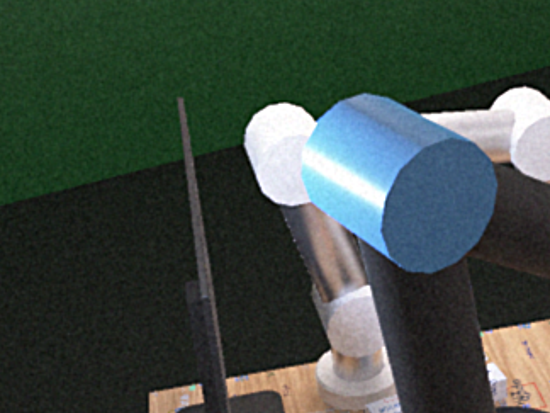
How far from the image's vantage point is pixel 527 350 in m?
1.727

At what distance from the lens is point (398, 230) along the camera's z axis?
0.675m

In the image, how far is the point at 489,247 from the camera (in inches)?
29.84

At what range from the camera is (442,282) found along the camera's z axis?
734 mm

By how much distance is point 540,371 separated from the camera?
1675mm

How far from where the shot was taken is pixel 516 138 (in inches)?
59.01

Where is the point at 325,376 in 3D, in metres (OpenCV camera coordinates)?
(0.082, 0.270, 1.686)

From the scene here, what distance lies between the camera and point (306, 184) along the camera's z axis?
2.463 ft

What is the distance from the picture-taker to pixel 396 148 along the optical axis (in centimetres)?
67.3

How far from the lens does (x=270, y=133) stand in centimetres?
146.4
